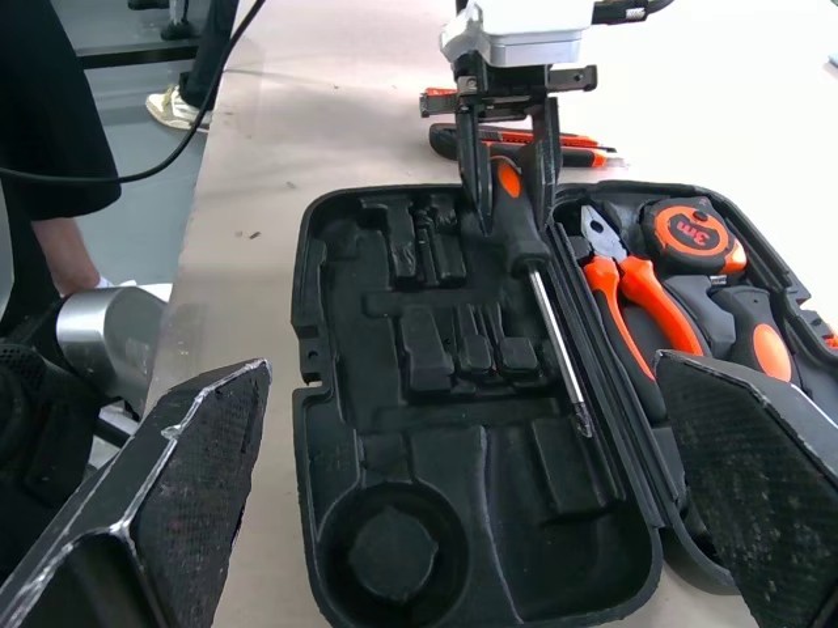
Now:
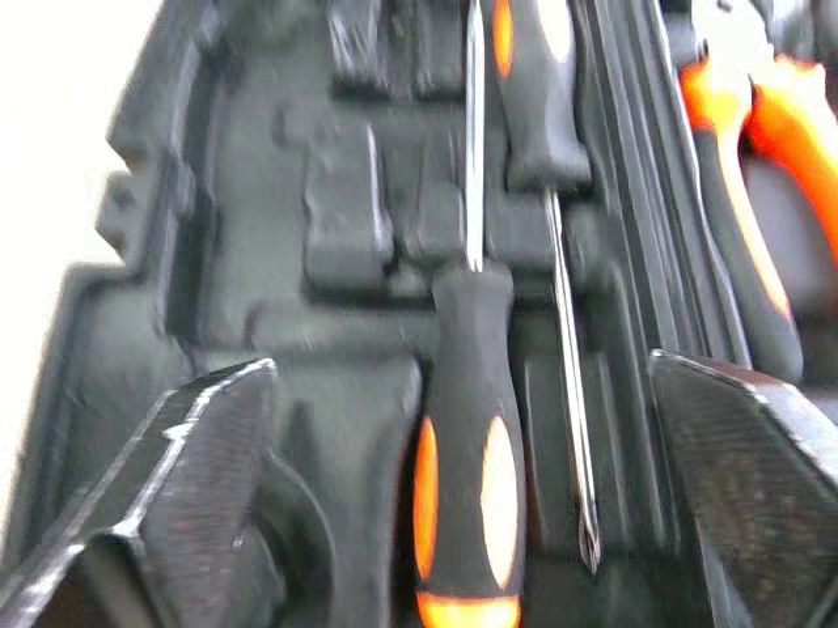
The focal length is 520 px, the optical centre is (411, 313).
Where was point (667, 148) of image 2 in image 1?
[582, 305]
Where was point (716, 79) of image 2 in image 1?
[600, 265]
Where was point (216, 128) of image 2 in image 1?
[332, 309]
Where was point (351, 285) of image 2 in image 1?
[434, 390]
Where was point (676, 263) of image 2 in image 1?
[598, 363]
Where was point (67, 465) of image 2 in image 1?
[313, 494]
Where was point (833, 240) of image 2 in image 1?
[672, 344]
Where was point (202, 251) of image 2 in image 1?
[343, 380]
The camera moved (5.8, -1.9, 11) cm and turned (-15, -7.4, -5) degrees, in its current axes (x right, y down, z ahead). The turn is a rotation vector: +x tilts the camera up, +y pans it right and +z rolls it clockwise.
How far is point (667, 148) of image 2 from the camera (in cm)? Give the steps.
In image 1: (582, 305)
Lens distortion: small
Corrected for the turn = (582, 305) rotated by (15, 7.4, 5) degrees = (675, 181)
Shift in y = 181 - 148 = 33 px
Pixels from centre = 181 - 313 = -132 px
Depth = (focal length · move down - pixels from centre · move ahead) / shift = (520 · (-1.9) - (-132) · 11) / 33 = (-988 - (-1452)) / 33 = 464 / 33 = 14.1 cm
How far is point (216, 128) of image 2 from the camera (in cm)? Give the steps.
In image 1: (332, 309)
Lens distortion: small
Corrected for the turn = (332, 309) rotated by (15, 7.4, 5) degrees = (405, 166)
Shift in x = 405 - 216 = 189 px
Pixels from centre = 405 - 411 = -6 px
Depth = (focal length · move right - pixels from centre · move ahead) / shift = (520 · 5.8 - (-6) · 11) / 189 = (3016 - (-66)) / 189 = 3082 / 189 = 16.3 cm
